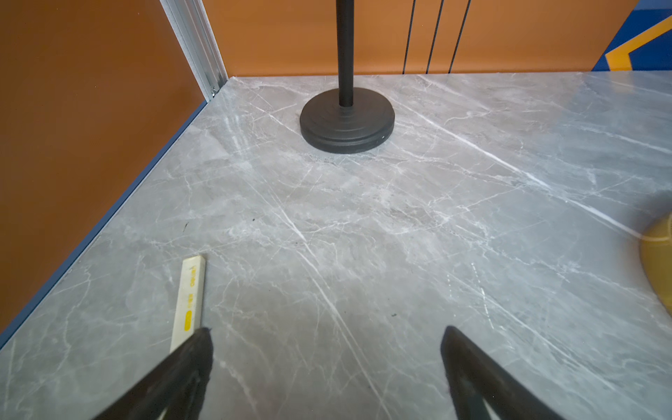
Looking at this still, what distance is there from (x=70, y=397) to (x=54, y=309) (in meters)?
0.070

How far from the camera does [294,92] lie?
34.8 cm

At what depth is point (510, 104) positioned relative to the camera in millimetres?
287

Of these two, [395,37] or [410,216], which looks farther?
[395,37]

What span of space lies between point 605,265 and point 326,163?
225 millimetres

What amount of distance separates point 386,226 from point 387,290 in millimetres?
51

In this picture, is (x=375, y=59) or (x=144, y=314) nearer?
(x=144, y=314)

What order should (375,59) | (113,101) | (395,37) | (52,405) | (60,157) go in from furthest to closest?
(375,59) → (395,37) → (113,101) → (60,157) → (52,405)

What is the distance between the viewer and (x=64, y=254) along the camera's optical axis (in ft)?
0.772

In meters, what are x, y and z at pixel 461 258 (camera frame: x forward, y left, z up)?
(0.172, -0.098, -0.036)

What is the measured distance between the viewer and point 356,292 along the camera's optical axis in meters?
0.163

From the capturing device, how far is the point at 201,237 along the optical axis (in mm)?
202

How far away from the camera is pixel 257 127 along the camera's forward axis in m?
0.298

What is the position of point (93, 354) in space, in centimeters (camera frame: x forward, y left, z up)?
(15.2, 15.1, -9.0)

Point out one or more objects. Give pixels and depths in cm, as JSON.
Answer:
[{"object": "clamp", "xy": [347, 123], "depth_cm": 25.2}, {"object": "white stick", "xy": [189, 298], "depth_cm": 16.1}]

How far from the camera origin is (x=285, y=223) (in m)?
0.203

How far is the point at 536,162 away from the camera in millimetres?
224

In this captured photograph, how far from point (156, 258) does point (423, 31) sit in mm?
433
